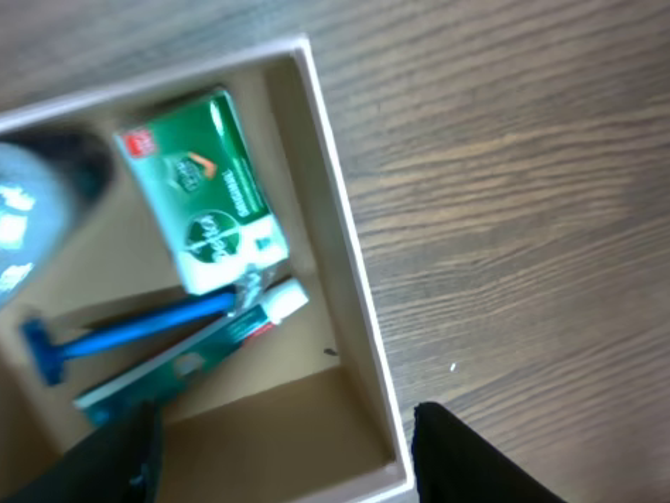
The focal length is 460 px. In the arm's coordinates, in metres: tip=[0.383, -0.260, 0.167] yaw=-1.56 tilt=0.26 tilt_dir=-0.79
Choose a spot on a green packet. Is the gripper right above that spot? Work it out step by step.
Green packet: pixel (184, 153)
Going straight down, the gripper lands at: (237, 245)
Offset right in the image ≈ -0.025 m
Offset up in the image ≈ 0.046 m
Image right, in the arm's axes = (cos(yaw), sin(yaw)) = (cos(-1.56), sin(-1.56)) = (0.011, -1.000)
Image up, in the arm's axes = (-sin(yaw), cos(yaw)) = (1.000, 0.011)
Move = offset right × image right + offset up × image up = -0.025 × (0.011, -1.000) + 0.046 × (1.000, 0.011) = (0.046, 0.026) m
Target = tip + move = (0.383, -0.260) + (0.046, 0.026) = (0.429, -0.234) m
Distance to move = √(0.046² + 0.026²) = 0.053 m
Lined up (within 0.02 m)? 0.053 ≥ 0.02, so no
